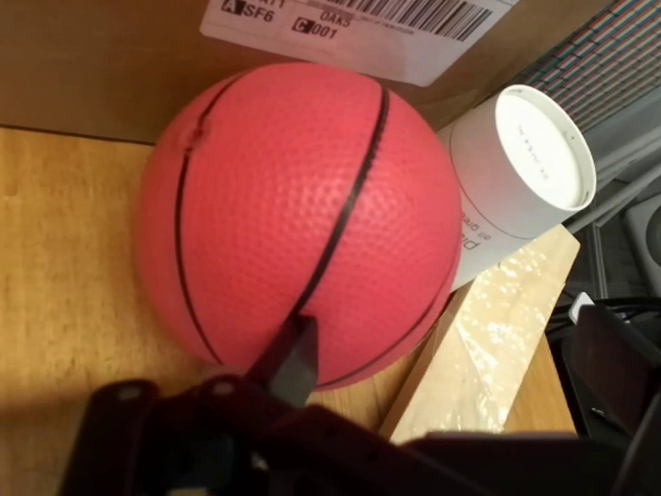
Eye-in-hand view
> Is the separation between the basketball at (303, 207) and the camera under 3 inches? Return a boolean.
false
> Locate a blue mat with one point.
not in this picture
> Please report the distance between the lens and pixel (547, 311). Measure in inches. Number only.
11.4
